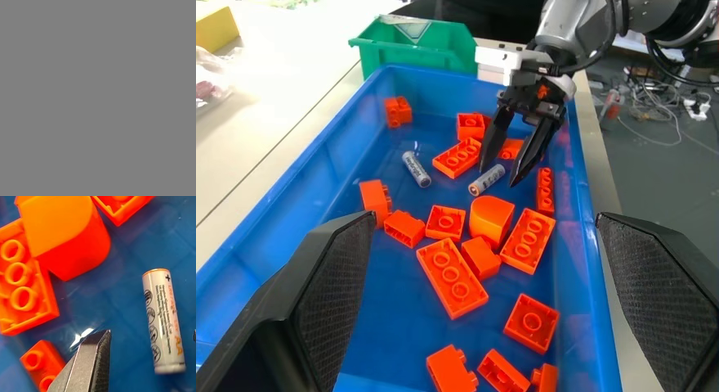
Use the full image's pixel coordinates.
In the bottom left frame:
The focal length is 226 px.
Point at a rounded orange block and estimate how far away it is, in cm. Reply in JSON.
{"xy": [65, 230], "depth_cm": 10.3}
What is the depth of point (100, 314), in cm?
12.6
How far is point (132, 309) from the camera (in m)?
0.123
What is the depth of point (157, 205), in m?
0.130
